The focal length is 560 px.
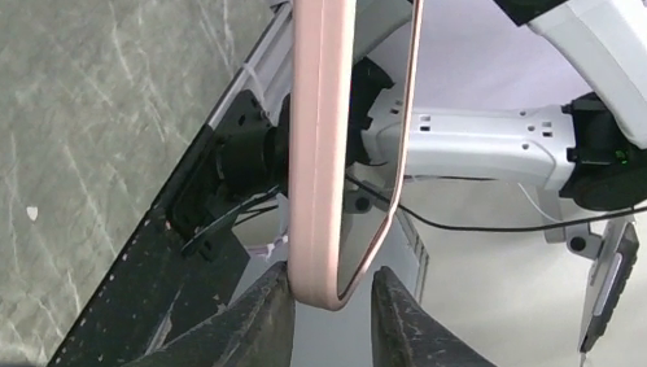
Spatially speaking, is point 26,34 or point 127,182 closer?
point 26,34

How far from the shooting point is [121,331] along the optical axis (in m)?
0.43

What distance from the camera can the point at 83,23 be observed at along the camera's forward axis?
45.8 cm

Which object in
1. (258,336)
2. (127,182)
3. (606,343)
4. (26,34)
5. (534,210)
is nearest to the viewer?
(258,336)

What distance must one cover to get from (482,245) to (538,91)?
1.569 feet

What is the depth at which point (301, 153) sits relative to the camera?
12.3 cm

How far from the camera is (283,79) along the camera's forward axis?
2.339 ft

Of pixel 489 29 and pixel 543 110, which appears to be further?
pixel 489 29

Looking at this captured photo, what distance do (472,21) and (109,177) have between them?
478mm

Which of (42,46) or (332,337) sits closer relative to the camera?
(42,46)

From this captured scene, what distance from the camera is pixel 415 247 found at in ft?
3.46

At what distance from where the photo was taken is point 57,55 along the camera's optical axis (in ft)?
1.42

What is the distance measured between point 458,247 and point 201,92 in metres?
0.75

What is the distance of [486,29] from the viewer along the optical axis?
0.71 meters

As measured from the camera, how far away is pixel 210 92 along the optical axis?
58.5cm

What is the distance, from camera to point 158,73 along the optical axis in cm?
52.4

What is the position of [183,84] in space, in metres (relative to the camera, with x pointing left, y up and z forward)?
(0.133, 0.094, 0.550)

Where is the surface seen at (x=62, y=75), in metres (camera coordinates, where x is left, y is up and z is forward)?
(0.194, 0.080, 0.433)

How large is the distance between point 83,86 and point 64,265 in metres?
0.14

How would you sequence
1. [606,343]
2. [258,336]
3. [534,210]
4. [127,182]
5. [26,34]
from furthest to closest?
1. [606,343]
2. [534,210]
3. [127,182]
4. [26,34]
5. [258,336]

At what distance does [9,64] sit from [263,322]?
374 mm

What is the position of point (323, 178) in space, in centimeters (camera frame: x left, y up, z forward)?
(0.0, 0.1, 12.4)

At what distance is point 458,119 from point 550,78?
0.33 m
